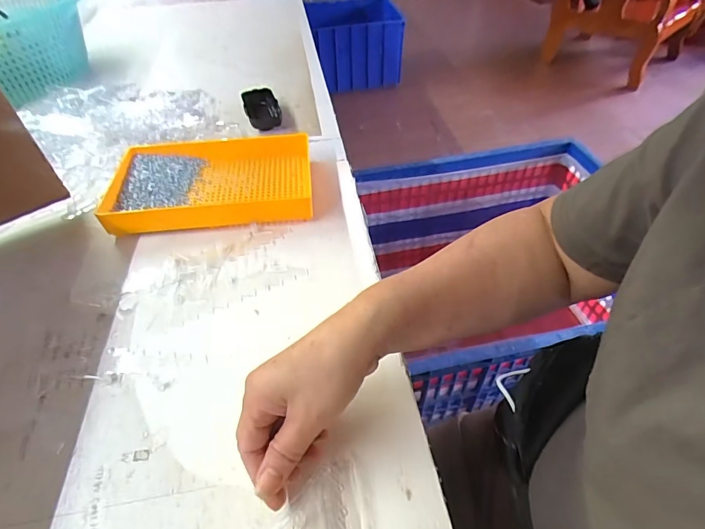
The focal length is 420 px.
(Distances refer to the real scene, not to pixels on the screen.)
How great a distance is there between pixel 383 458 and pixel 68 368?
286mm

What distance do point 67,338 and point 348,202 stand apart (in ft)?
1.08

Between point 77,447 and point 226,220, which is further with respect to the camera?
point 226,220

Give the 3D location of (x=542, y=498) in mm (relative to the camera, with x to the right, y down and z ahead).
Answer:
(148, 181, 325)

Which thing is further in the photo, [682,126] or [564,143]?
[564,143]

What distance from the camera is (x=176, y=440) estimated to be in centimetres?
32.9

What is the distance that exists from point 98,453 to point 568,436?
1.211 feet

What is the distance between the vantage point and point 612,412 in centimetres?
22.8

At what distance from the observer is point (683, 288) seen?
202 mm

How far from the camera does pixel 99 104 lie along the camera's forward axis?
2.040 ft

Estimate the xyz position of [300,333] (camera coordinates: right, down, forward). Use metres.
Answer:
(-0.049, 0.065, 0.396)

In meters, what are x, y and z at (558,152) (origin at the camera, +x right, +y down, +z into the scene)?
(0.584, -0.318, 1.186)

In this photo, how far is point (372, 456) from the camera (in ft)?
1.04

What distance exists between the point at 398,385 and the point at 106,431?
239 millimetres

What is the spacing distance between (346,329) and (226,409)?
0.15 m

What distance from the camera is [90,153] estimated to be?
1.942 ft

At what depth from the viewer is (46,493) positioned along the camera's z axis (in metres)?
0.30

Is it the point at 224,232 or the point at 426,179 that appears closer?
the point at 224,232

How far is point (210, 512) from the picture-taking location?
0.29m

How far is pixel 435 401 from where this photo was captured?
33.73 inches

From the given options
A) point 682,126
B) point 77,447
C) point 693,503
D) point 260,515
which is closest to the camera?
point 693,503

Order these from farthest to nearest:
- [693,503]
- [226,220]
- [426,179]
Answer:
[426,179] → [226,220] → [693,503]

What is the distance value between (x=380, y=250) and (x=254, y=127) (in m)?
0.74
